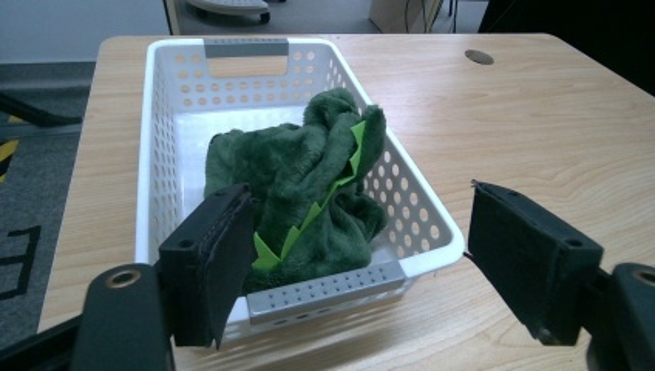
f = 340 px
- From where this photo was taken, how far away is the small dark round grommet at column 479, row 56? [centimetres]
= 54.7
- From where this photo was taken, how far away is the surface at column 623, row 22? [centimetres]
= 86.8
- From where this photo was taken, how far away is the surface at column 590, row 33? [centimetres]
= 93.4
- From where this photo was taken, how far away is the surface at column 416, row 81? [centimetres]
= 46.5
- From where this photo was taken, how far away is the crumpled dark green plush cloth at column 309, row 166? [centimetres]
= 19.0
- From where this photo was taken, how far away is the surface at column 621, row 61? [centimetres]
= 87.8
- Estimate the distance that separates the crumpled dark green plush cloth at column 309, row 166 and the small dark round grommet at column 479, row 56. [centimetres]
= 48.5
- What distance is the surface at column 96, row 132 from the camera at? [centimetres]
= 31.5
